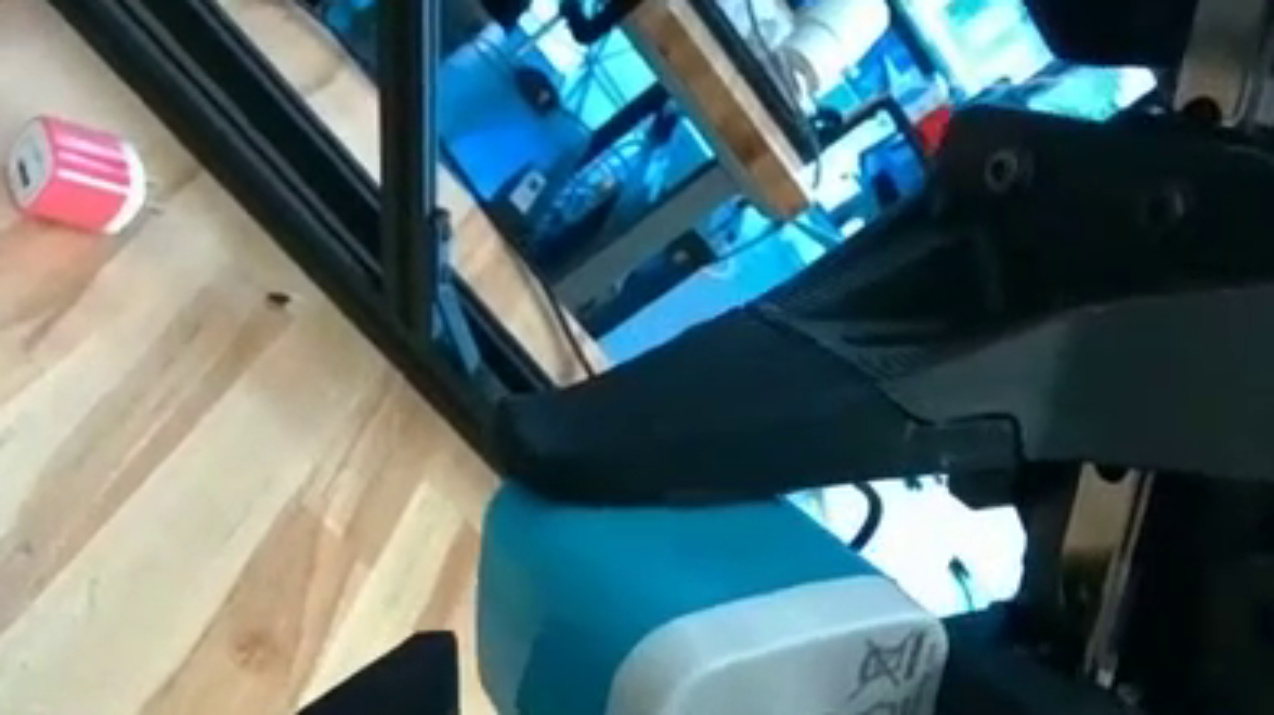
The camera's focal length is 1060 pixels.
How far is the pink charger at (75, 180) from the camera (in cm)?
36.8
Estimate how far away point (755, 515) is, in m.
0.104
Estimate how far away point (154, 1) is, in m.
0.459
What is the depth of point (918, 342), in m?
0.113
